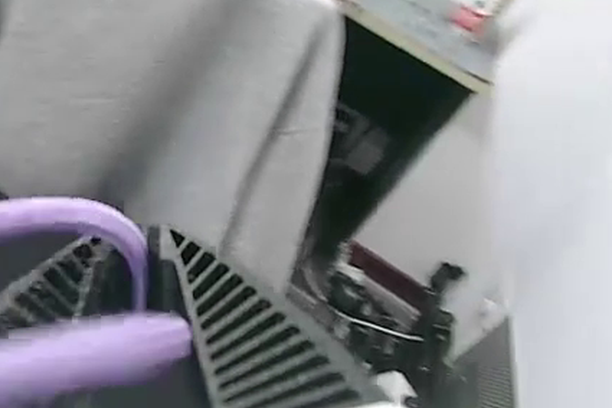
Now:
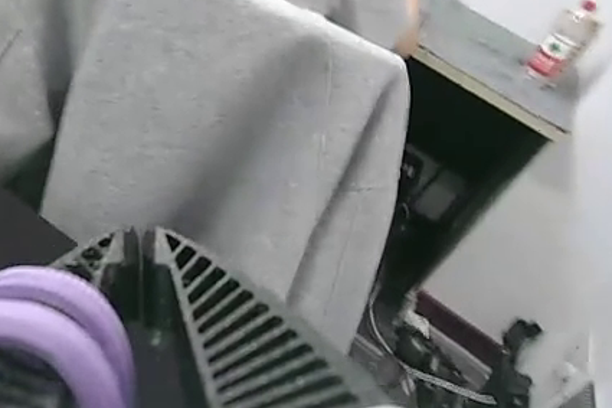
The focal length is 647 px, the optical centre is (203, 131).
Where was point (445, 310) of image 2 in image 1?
[376, 259]
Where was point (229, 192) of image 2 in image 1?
[166, 141]
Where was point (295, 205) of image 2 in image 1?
[231, 151]
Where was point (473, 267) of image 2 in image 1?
[402, 217]
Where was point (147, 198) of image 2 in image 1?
[83, 149]
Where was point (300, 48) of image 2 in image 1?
out of view
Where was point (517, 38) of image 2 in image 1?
out of view
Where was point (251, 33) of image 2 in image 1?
out of view
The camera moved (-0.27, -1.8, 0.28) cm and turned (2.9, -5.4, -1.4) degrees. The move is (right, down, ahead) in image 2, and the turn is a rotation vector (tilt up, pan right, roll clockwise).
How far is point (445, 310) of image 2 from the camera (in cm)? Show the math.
In image 1: (376, 259)
Lens distortion: small
With the camera's turn undone = (376, 259) rotated by (-2.9, 5.4, 1.4) degrees = (442, 303)
Parallax in y = 303 - 310 = -7 px, too small to triangulate
Depth ≈ 190.3 cm
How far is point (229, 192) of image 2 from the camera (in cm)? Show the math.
In image 1: (166, 141)
Lens distortion: small
With the camera's turn undone = (166, 141) rotated by (-2.9, 5.4, 1.4) degrees = (226, 174)
Parallax in y = 174 - 192 = -18 px
Pixels from centre = 174 - 131 = 43 px
Depth = (focal length × move down - pixels from centre × move ahead) / parallax = (647 × (-1.8) - 43 × 0.28) / (-18) = (-1164.6 - 12.04) / (-18) = -1176.64 / (-18) = 65.4 cm
